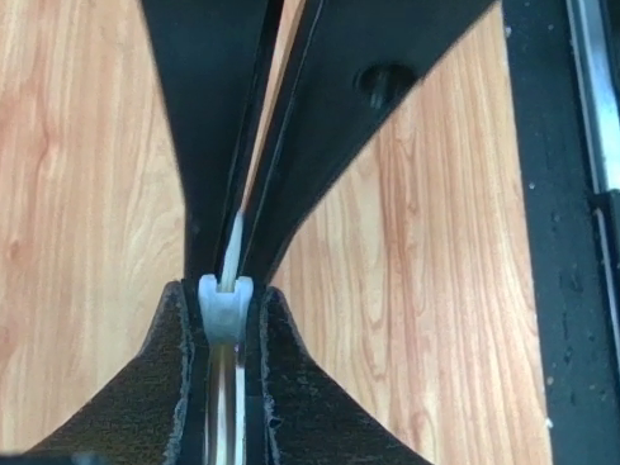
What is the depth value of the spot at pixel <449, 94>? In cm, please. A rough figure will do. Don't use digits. forty-three centimetres
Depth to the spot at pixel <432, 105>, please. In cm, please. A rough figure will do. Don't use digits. forty-three centimetres
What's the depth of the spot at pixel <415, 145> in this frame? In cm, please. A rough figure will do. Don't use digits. forty-three centimetres
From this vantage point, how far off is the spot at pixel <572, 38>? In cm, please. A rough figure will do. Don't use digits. forty-five centimetres
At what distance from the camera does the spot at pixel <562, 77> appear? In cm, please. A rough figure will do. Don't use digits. forty-four centimetres
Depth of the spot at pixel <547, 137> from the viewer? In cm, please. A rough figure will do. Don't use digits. forty-three centimetres
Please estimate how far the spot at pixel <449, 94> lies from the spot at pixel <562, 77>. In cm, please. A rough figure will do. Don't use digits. six centimetres
